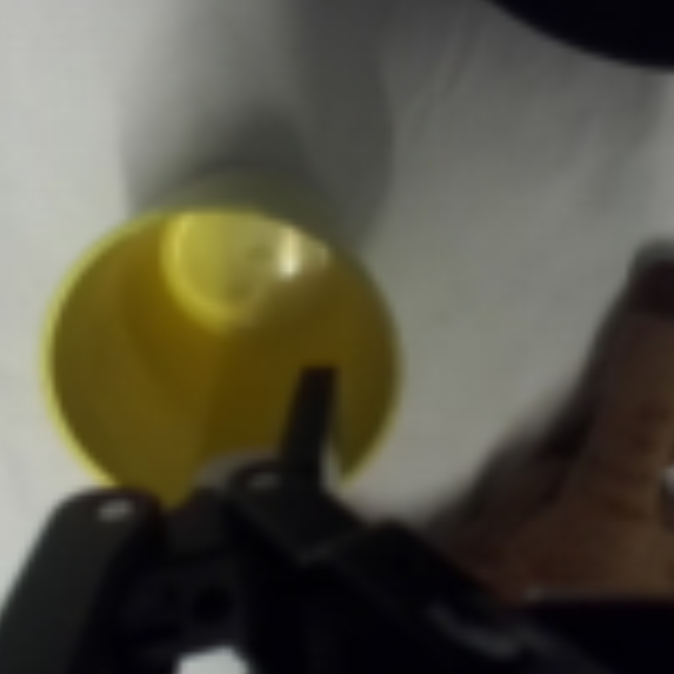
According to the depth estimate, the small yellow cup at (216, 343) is 254 mm from the camera.
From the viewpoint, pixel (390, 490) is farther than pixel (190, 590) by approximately 185 mm.
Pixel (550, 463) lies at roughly 262 mm from the camera.
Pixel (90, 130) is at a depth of 241 mm.
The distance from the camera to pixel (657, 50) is 172 mm.
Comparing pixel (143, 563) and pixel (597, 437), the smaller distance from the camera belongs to pixel (143, 563).
